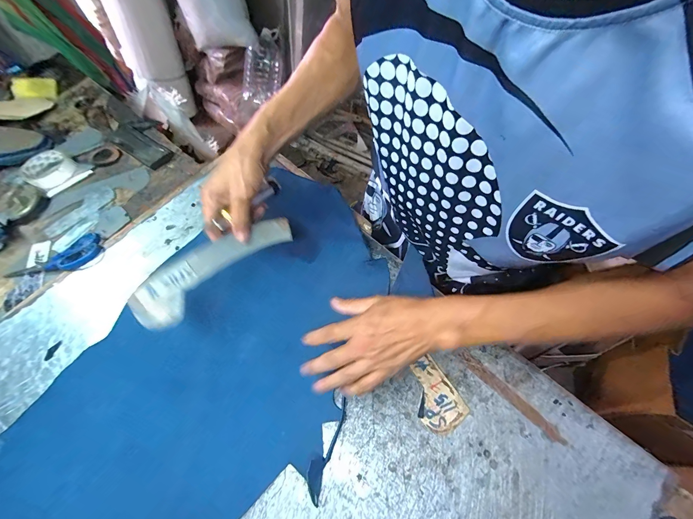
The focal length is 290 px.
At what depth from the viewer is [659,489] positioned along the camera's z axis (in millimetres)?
320

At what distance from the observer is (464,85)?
0.651 ft

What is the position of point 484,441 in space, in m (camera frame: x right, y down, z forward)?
(0.165, 0.218, 0.353)

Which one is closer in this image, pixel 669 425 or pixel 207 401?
pixel 207 401

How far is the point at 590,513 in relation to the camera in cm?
31.8

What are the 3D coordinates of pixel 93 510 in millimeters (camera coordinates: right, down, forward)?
(-283, 281, 330)

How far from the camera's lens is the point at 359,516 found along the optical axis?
12.86 inches

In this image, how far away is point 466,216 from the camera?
27.6 centimetres

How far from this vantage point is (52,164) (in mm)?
605

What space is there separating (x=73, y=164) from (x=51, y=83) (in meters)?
0.327

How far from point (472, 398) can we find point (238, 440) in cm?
29.6

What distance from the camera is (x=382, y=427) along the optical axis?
364 mm

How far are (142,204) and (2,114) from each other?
0.479m

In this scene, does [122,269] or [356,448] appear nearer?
[356,448]

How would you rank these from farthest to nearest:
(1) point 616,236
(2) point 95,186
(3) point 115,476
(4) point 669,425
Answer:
(4) point 669,425 → (2) point 95,186 → (3) point 115,476 → (1) point 616,236

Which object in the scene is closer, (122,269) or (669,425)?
(122,269)

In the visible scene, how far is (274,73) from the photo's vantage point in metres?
1.586

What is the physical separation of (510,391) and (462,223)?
0.241 meters

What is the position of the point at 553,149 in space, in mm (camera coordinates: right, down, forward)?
(132, -71, 189)

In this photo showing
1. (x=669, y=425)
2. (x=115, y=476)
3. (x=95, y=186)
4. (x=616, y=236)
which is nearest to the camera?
(x=616, y=236)

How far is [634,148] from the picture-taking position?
16.4 cm

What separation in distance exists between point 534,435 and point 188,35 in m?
2.206

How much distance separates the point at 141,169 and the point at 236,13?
1484mm
